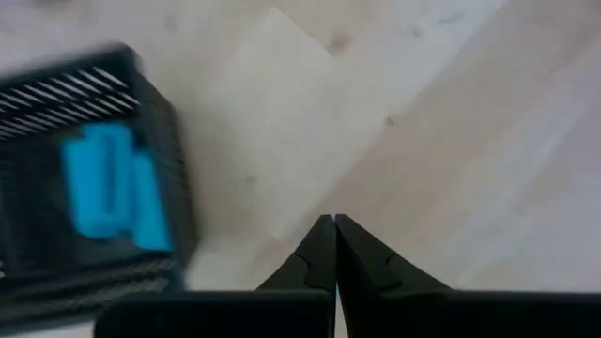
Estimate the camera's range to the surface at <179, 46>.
16.6 cm.
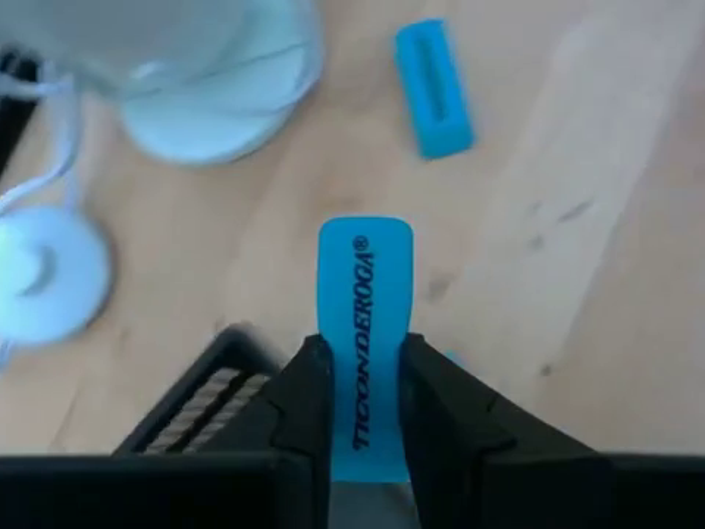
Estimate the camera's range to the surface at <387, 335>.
9.2 cm.
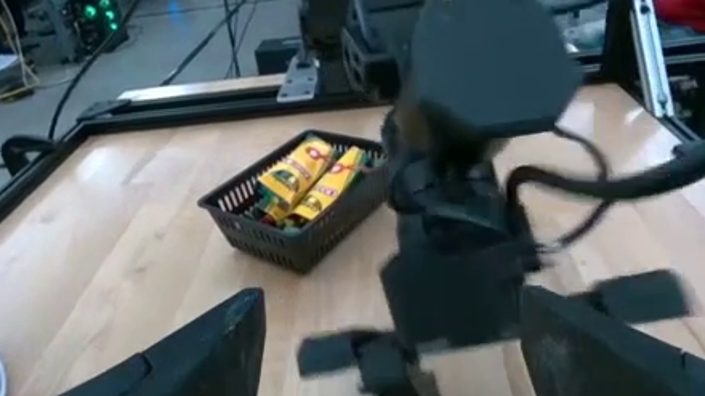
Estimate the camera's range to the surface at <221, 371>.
7.8 cm.
